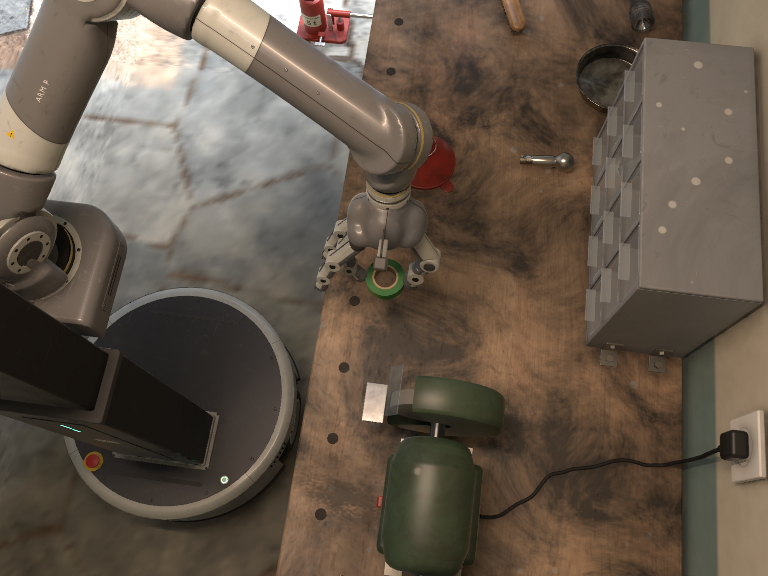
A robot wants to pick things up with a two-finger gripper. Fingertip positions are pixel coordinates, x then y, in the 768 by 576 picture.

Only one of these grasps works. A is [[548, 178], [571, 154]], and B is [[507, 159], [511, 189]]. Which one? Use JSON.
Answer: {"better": "A", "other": "misses"}

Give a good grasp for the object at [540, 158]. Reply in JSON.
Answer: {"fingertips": [[548, 152], [549, 176]]}

